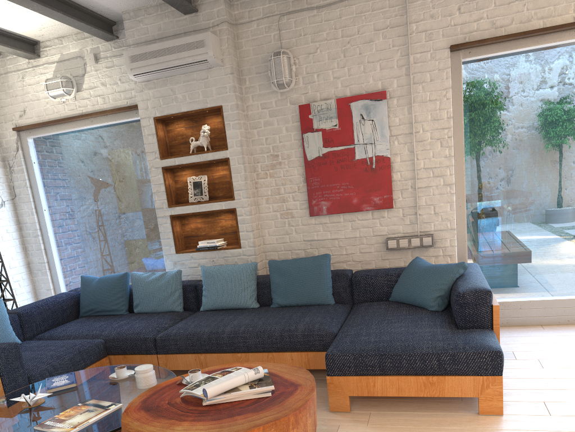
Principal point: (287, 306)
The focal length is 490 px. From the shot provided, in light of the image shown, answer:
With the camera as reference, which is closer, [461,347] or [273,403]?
[273,403]

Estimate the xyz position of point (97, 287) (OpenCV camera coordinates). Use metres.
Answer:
(-1.78, -0.19, 4.61)

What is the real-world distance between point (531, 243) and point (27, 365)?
13.1 ft

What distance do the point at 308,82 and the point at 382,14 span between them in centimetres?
76

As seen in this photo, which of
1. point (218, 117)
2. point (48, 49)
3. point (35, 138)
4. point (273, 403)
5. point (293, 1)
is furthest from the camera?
point (35, 138)

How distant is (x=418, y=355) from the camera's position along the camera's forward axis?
2.80 metres

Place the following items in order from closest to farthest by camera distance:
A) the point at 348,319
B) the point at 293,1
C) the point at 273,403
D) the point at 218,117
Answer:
the point at 273,403
the point at 348,319
the point at 293,1
the point at 218,117

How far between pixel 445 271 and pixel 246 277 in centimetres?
162

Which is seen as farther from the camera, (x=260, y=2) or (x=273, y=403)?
(x=260, y=2)

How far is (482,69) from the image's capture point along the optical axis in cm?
389

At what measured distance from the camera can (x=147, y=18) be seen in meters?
4.25

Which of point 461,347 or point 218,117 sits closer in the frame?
point 461,347

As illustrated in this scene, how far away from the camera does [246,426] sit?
2.01 meters

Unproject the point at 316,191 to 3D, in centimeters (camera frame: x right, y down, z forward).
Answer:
(26, -103, 436)

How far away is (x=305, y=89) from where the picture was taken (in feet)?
13.8

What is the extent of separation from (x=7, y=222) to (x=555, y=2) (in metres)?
5.38

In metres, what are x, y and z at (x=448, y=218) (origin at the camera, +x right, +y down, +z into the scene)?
(1.36, -0.75, 4.15)

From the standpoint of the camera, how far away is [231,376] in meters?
2.38

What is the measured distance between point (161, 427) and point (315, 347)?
1.55 meters

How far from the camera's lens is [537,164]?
13.0ft

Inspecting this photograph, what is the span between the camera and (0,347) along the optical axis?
3.00 meters

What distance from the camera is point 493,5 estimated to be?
3.69m

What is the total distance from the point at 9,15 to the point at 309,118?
2646 millimetres
